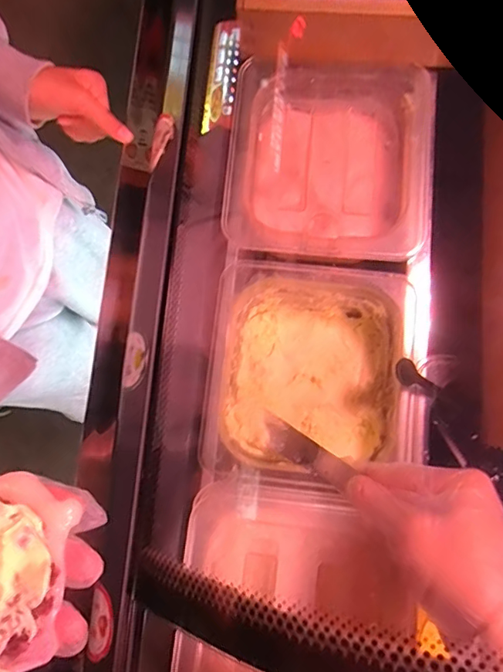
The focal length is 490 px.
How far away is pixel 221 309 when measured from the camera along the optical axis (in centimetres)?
39.2

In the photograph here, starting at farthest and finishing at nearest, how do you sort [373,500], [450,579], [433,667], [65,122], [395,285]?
[65,122] → [395,285] → [373,500] → [450,579] → [433,667]

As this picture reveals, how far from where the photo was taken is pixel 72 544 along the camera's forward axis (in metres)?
0.27

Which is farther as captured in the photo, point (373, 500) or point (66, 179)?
point (66, 179)

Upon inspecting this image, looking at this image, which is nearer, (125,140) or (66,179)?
(125,140)

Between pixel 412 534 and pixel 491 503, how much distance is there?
0.05 metres

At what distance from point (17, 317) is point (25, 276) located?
0.04 metres

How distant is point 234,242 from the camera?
1.301 feet

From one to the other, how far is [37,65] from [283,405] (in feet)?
1.20

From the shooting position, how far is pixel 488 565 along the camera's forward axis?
0.798 ft

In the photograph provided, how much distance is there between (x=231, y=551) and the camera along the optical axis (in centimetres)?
35.5

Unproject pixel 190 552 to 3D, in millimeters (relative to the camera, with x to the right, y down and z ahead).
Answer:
(-43, 154, 346)

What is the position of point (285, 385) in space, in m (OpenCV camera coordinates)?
(0.030, 0.043, 0.422)

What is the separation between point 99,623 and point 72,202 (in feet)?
1.43

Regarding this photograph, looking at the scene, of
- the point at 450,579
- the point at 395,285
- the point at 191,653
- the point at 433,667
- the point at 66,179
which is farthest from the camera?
the point at 66,179

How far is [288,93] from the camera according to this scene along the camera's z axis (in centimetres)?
42.3

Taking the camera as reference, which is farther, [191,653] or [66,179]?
[66,179]

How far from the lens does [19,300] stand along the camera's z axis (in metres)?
0.48

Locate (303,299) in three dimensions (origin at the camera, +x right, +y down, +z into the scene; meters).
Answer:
(0.045, -0.032, 0.422)

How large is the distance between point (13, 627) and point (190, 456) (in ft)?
0.51

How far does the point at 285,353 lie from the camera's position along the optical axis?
0.43 m

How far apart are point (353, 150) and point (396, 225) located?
0.09 meters

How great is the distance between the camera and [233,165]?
40.1cm
